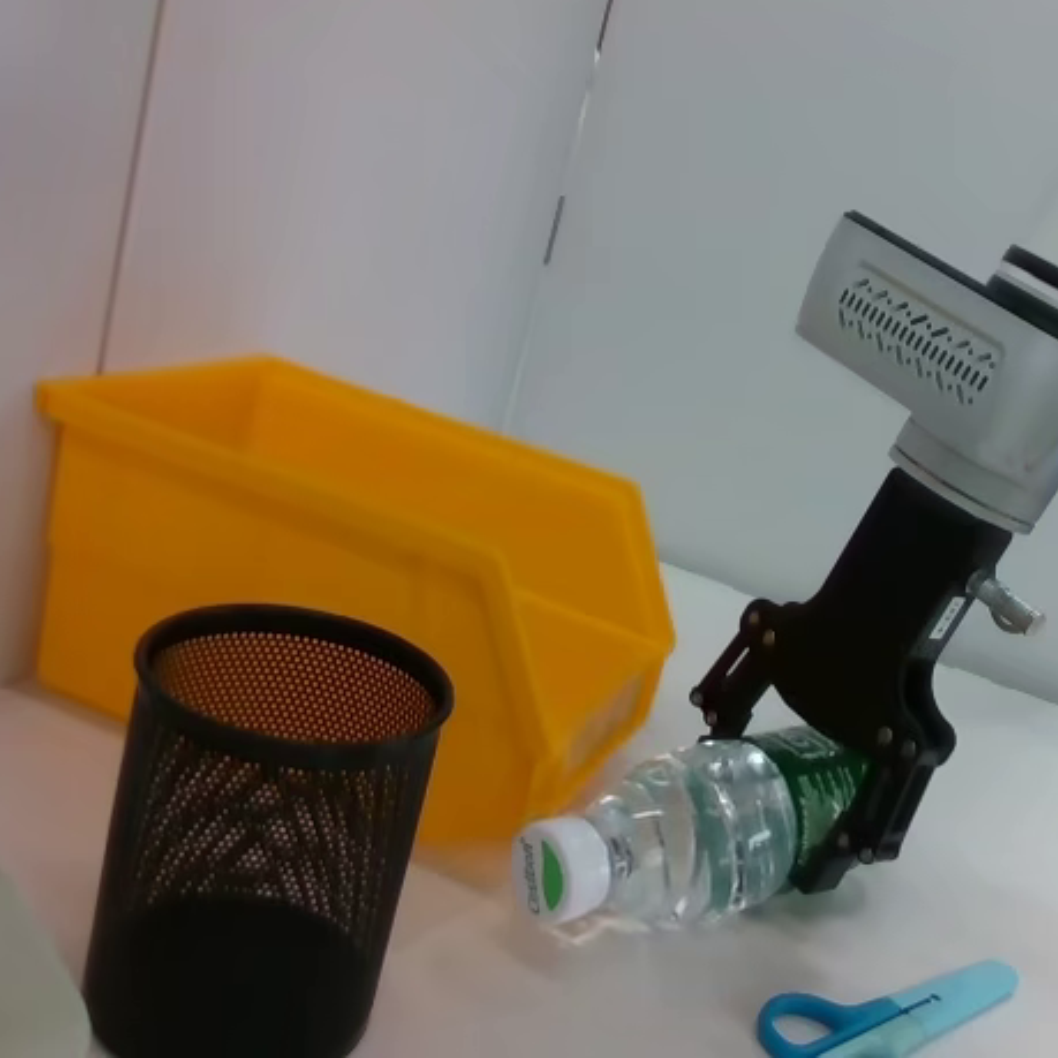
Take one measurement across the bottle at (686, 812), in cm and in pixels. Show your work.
Physical size ≈ 5.7 cm
Edges: (665, 755), (725, 915)
Size in the image = √((725 − 665)² + (915 − 755)²) = 171 px
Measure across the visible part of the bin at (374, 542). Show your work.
Physical size ≈ 24.2 cm
Edges: (47, 496), (650, 705)
Size in the image = √((650 − 47)² + (705 − 496)²) = 638 px
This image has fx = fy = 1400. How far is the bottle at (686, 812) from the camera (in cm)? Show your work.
Distance from the camera = focal length × physical size ÷ size in the image = 1400 × 5.7 ÷ 171 = 46.7 cm
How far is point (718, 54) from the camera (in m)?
0.829
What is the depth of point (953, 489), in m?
0.471
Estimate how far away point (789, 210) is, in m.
0.836
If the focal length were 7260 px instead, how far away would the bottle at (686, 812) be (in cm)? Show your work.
Distance from the camera = focal length × physical size ÷ size in the image = 7260 × 5.7 ÷ 171 = 242.0 cm
